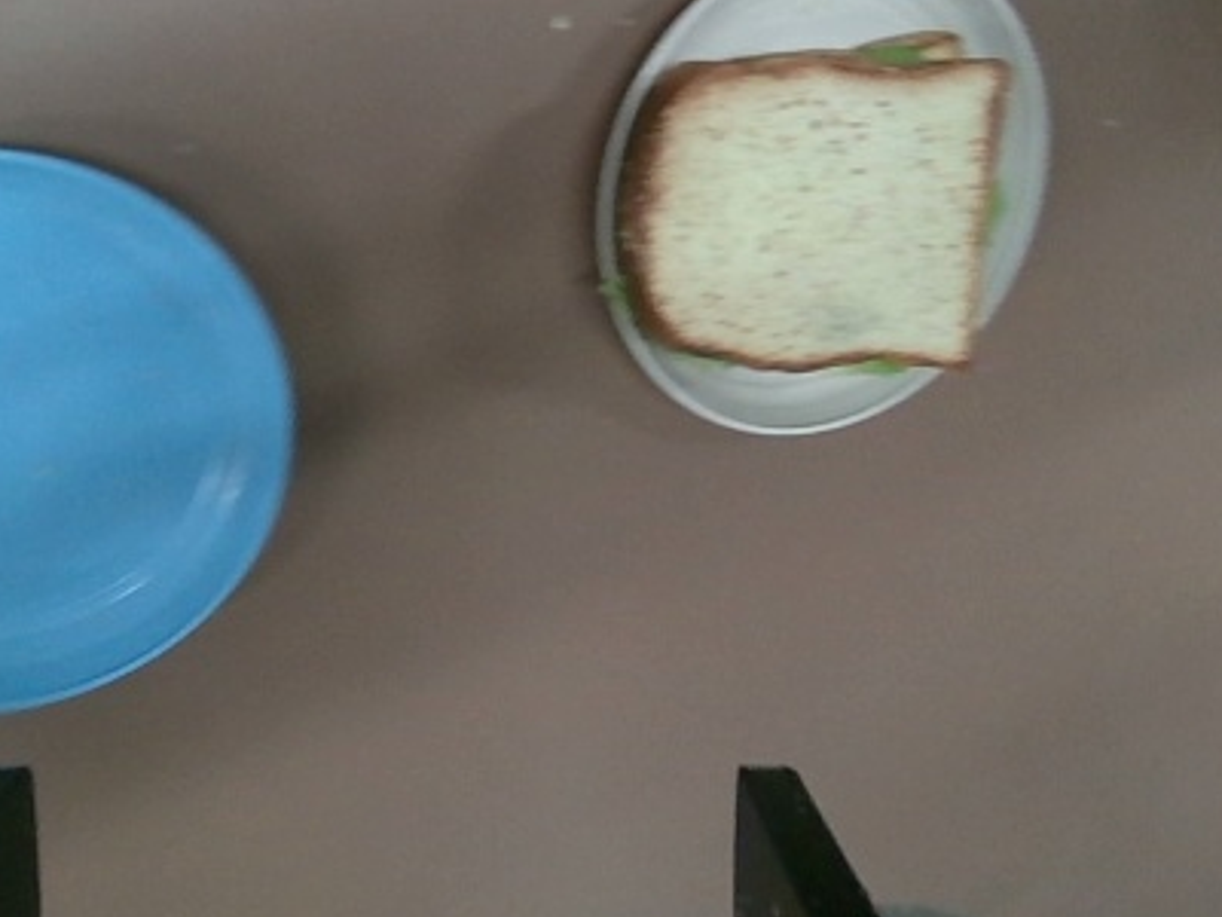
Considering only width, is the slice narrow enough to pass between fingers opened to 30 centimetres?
yes
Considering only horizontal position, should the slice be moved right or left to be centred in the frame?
left
